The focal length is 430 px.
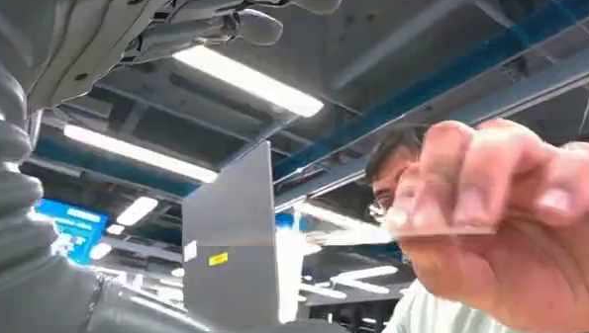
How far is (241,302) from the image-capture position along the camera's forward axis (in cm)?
59.0

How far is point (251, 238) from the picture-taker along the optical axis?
586 mm

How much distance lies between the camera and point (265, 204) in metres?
0.569

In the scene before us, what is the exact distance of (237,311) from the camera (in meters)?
0.594

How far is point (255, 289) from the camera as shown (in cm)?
56.5
